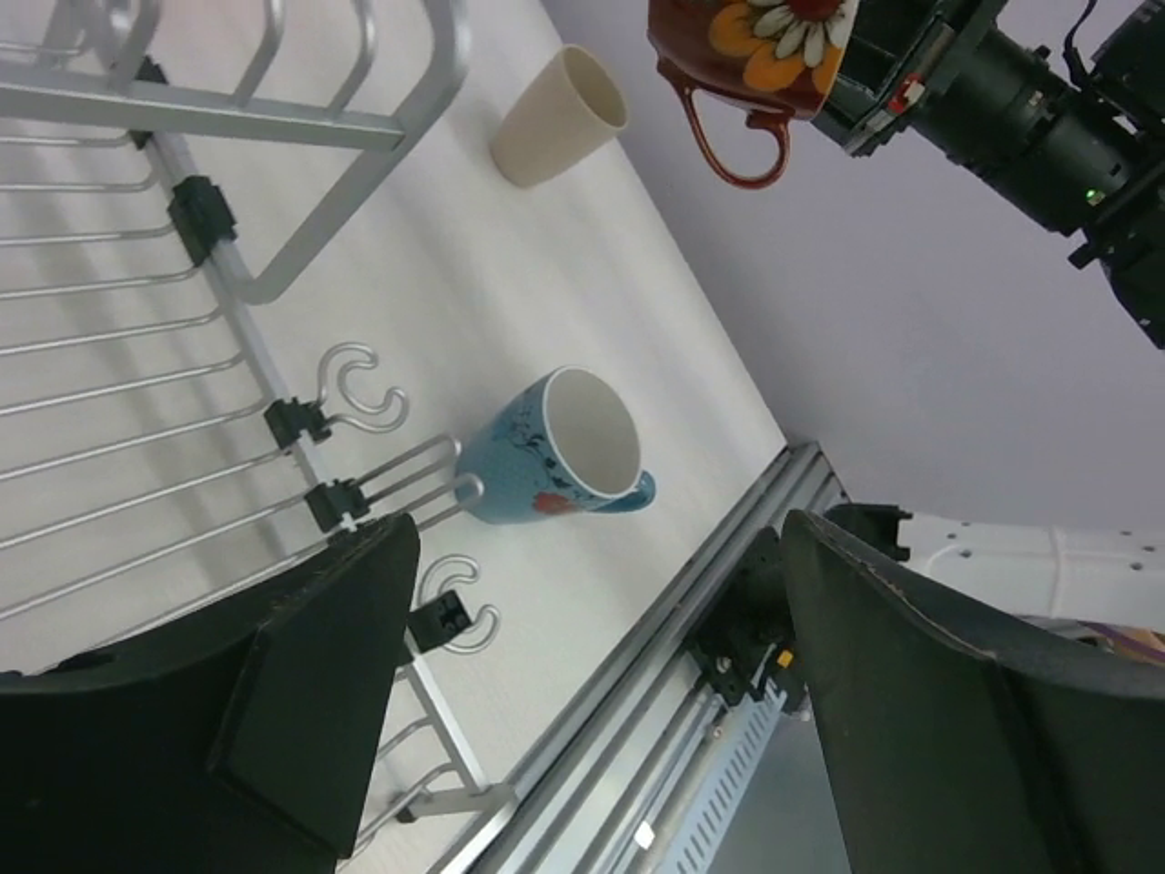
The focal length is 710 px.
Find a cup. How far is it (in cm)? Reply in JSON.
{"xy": [556, 454], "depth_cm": 38.4}
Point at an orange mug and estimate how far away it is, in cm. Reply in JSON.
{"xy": [767, 55], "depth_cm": 29.8}
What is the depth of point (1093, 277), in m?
0.676
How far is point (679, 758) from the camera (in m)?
0.511
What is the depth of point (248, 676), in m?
0.080
